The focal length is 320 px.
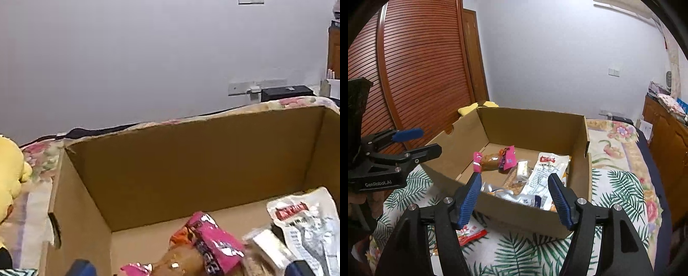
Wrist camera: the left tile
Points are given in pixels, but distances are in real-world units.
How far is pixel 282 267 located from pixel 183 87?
1824 mm

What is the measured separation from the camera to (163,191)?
0.361m

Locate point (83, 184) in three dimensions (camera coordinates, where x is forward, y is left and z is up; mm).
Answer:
(330, 94, -49)

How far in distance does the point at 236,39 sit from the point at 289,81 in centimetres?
52.1

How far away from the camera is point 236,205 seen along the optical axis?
1.273 ft

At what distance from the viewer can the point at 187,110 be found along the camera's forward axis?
2.111 metres

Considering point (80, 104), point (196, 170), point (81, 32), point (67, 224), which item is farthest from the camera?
point (80, 104)

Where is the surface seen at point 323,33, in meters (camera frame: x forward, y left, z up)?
(1.976, -1.065, 0.777)

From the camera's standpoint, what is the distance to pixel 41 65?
179.6 centimetres

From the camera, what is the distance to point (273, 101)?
127.9cm

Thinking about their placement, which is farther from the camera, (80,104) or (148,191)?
(80,104)

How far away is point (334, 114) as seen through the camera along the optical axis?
33.5 centimetres

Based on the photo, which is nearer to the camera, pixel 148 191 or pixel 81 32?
pixel 148 191

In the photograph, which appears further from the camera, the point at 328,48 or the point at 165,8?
the point at 328,48

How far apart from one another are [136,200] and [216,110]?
1.840 metres

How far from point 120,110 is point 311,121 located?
175.0cm

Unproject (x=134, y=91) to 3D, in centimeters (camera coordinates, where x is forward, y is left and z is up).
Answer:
(198.7, 22.7, 29.9)

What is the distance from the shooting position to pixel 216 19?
73.06 inches

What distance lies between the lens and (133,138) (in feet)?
1.076

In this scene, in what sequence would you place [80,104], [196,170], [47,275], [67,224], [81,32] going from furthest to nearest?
[80,104] → [81,32] → [196,170] → [67,224] → [47,275]

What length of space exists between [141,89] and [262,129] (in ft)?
5.542

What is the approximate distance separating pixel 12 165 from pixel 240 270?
825 mm

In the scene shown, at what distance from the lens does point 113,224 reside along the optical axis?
36.7 centimetres
